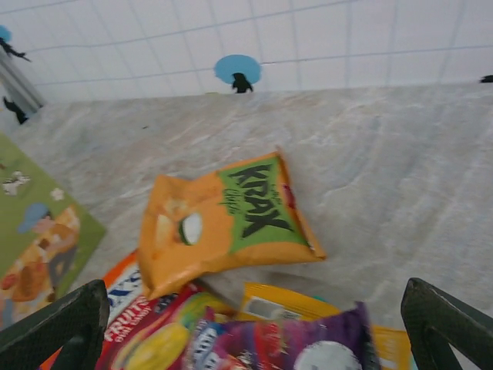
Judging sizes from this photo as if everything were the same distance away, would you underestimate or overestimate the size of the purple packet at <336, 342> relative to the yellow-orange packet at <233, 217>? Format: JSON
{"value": "overestimate"}
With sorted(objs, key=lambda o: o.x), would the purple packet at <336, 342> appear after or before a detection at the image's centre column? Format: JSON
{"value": "after"}
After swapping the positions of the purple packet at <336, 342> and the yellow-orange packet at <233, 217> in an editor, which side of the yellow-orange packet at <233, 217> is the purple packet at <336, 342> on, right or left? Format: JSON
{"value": "left"}
